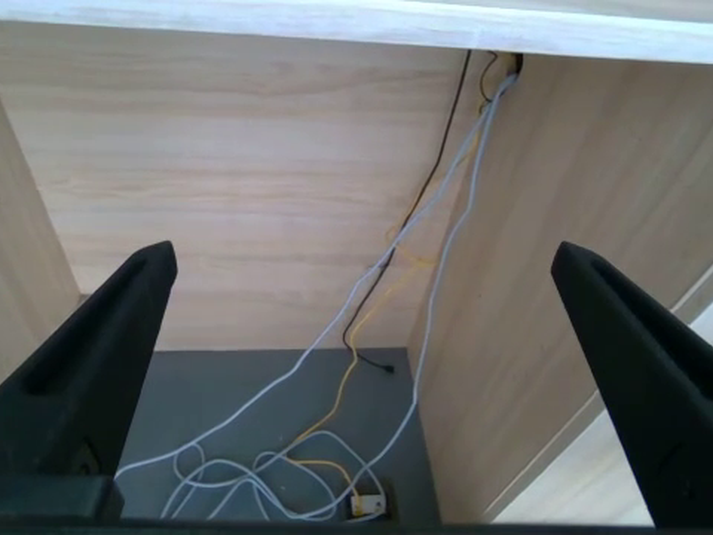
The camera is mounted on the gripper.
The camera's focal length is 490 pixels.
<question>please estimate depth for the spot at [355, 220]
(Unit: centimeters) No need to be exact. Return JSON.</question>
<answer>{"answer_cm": 91}</answer>
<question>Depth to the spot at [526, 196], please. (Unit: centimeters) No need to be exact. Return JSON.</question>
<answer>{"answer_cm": 67}</answer>
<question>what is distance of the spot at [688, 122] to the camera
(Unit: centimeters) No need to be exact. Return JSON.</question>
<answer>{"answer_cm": 43}</answer>
